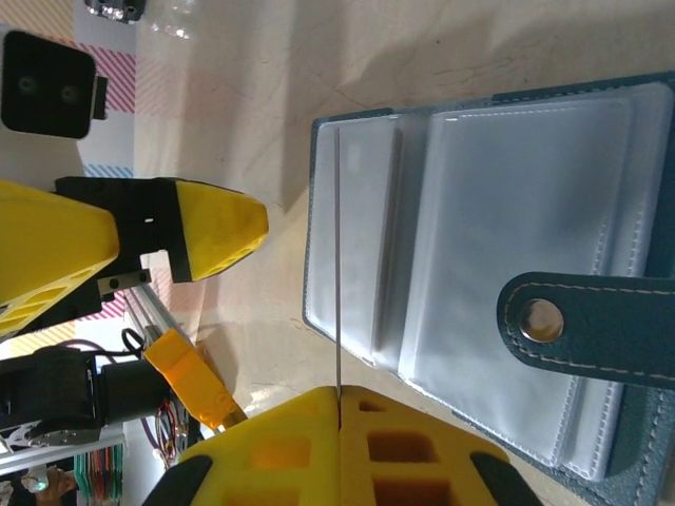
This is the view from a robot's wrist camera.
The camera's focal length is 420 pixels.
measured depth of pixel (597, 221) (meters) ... 0.098
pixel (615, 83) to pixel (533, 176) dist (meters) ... 0.028
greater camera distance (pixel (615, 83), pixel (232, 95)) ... pixel (232, 95)
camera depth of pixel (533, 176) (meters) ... 0.111
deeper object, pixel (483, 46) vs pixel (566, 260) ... pixel (483, 46)
